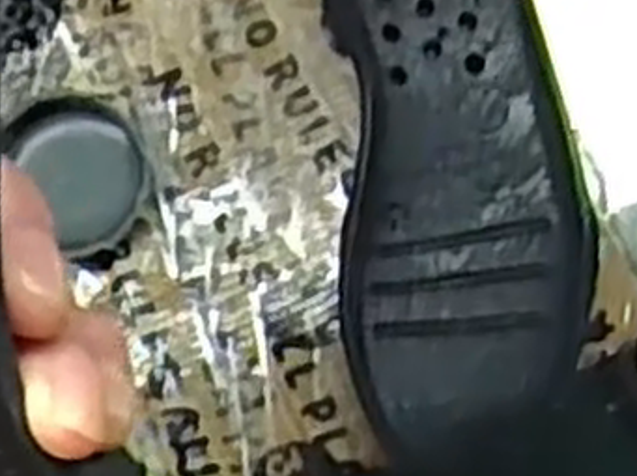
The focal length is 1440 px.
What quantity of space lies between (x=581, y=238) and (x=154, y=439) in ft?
0.574

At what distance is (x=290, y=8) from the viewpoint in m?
0.562

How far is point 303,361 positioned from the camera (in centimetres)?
54.4

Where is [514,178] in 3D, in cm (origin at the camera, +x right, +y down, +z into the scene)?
(7.3, -2.2, 53.3)

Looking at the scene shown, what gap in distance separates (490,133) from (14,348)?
0.357 meters

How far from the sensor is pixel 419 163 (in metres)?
0.536

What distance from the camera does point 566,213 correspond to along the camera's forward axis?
524 millimetres

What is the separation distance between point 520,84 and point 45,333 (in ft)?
1.163

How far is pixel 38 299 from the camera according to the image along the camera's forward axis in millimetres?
201

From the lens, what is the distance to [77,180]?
20.87 inches

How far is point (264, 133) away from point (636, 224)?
147 mm

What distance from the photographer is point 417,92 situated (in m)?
0.537

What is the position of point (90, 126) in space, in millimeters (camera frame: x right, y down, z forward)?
(-84, -41, 532)

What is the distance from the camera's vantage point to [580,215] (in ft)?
1.712

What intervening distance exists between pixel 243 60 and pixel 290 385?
12.7 cm

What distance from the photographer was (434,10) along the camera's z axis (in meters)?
0.540

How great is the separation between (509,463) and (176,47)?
2.811ft

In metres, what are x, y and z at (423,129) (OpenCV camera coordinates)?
(0.039, -0.040, 0.537)
